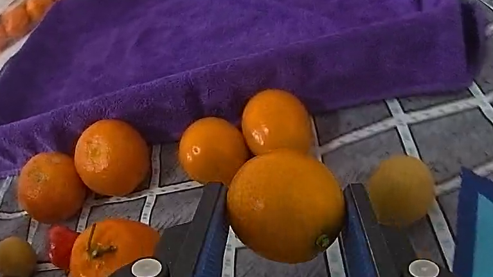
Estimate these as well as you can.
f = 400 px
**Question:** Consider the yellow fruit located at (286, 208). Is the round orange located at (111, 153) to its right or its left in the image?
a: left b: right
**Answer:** a

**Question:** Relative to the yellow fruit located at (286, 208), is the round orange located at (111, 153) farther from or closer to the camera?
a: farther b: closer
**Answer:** a

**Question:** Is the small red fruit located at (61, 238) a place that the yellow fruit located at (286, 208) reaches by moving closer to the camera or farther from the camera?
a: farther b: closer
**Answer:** a

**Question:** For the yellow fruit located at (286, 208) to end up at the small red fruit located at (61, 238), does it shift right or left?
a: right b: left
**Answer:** b

